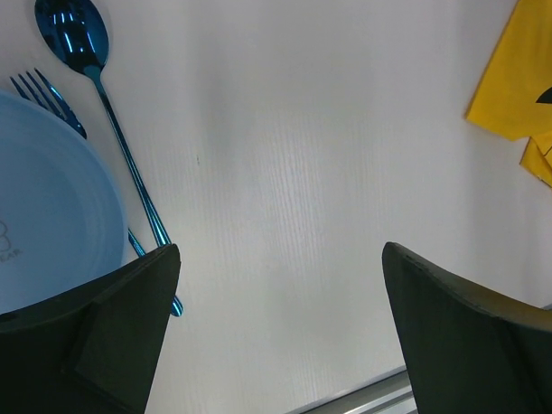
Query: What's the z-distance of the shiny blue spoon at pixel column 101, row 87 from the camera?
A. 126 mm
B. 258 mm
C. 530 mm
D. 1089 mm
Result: B. 258 mm
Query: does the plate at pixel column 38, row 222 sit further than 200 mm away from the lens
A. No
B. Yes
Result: B. Yes
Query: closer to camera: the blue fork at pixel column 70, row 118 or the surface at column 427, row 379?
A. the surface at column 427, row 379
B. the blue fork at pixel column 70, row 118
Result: A. the surface at column 427, row 379
